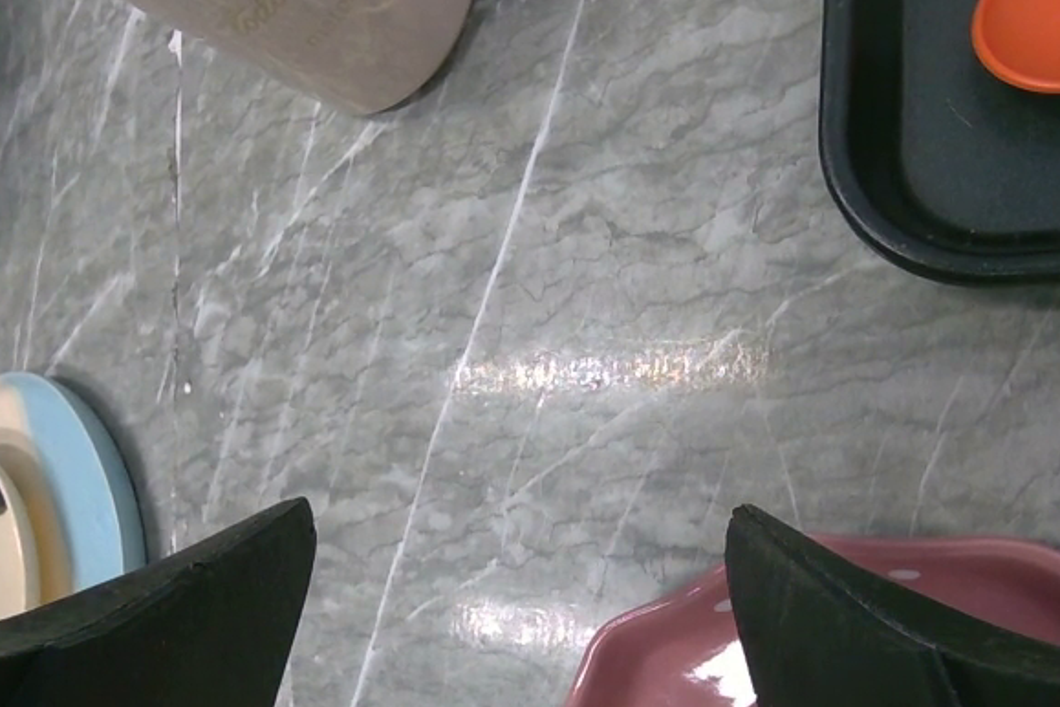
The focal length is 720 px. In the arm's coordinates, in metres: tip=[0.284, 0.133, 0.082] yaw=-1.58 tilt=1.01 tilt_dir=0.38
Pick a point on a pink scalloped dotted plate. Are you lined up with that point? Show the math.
Pink scalloped dotted plate: at (661, 691)
Going straight down, the gripper lands at: (653, 501)
Offset right in the picture ≈ 0.006 m
Offset up in the picture ≈ -0.052 m
Picture right, in the arm's axes = (cos(yaw), sin(yaw)) = (cos(-1.58), sin(-1.58)) = (-0.009, -1.000)
Picture up, in the arm's axes = (-sin(yaw), cos(yaw)) = (1.000, -0.009)
Move = offset right * picture right + offset up * picture up = 0.006 * (-0.009, -1.000) + (-0.052) * (1.000, -0.009) = (-0.052, -0.006) m
New position = tip + move = (0.284, 0.133) + (-0.052, -0.006) = (0.232, 0.127) m
Distance to move = sqrt((-0.052)^2 + (-0.006)^2) = 0.052 m
Lined up (within 0.02 m)? 0.052 >= 0.02, so no
